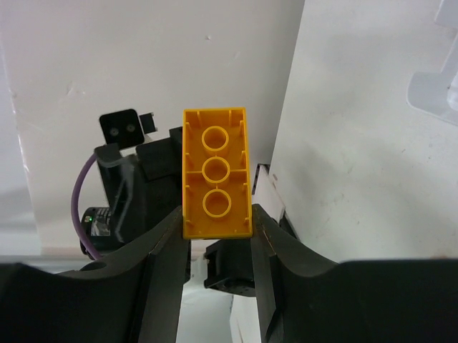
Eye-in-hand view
how long the yellow lego seen at x=217, y=191 in real life
Measure in centimeters.
Answer:
5.9 cm
How wide is the yellow lego seen at x=217, y=191 where the fingers would close on it? Measure in centimeters.
Answer:
3.0 cm
Depth estimate for the yellow lego seen at x=217, y=191, please. Measure in centimeters.
Answer:
12.4 cm
